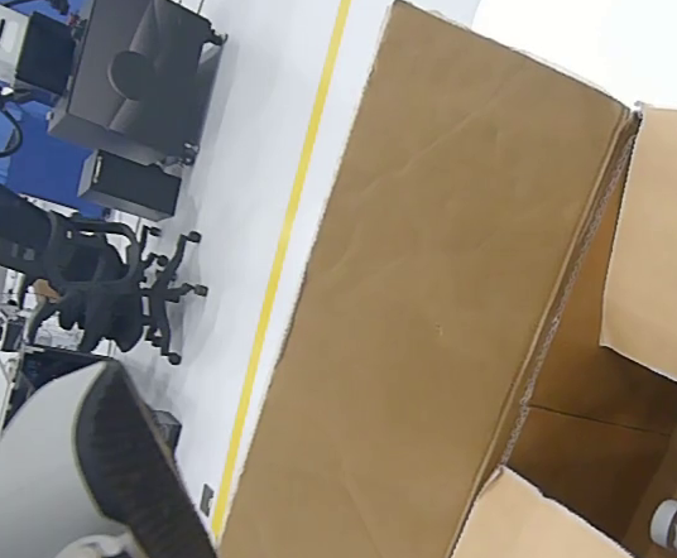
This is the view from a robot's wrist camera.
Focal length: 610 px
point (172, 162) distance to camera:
3882 millimetres.
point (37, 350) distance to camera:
3979 millimetres.
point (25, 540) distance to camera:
87 millimetres.
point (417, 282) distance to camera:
307 millimetres.
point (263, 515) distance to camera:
321 millimetres.
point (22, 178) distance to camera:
4187 millimetres.
